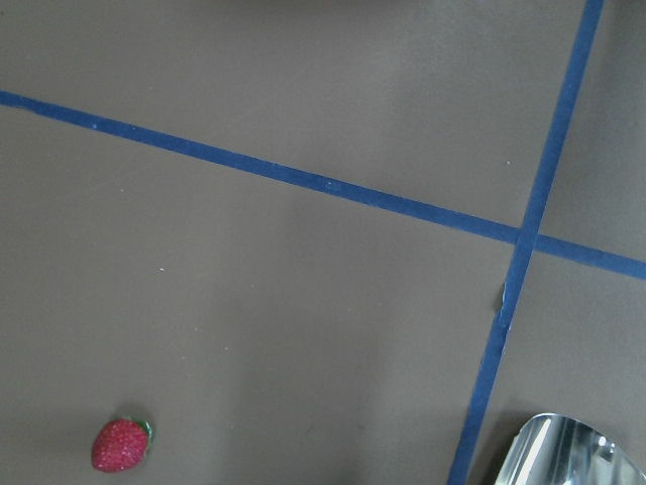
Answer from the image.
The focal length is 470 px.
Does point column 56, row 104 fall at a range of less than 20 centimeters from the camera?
No.
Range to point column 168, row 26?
30.9 centimeters.
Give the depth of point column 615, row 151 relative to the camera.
27.3 centimeters.
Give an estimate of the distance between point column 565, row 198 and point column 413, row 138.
9.6 centimeters.
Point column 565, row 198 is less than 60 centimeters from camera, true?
Yes.
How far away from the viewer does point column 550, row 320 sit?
27.4 centimeters.
